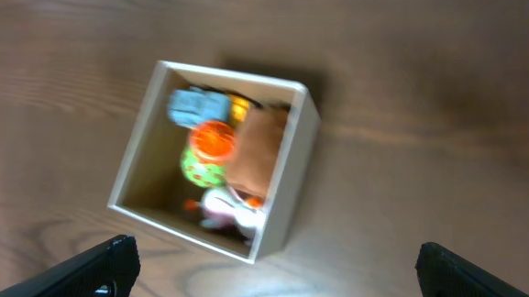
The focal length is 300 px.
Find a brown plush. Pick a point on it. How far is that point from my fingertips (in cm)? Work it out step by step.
Where the fingertips would meet: pixel (274, 262), depth ≈ 9.5 cm
Brown plush: pixel (260, 133), depth ≈ 32.5 cm
Forward = object depth − fingertip depth = 32.5 − 9.5 = 23.0 cm
Right of the fingertips ≈ -1.5 cm
Down from the fingertips ≈ -5.7 cm
Total distance = √(forward² + right² + down²) = √(23.0² + (-1.5)² + (-5.7)²) = 23.7 cm
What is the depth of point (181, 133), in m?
0.423
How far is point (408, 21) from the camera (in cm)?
39.5
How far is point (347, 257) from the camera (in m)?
0.355
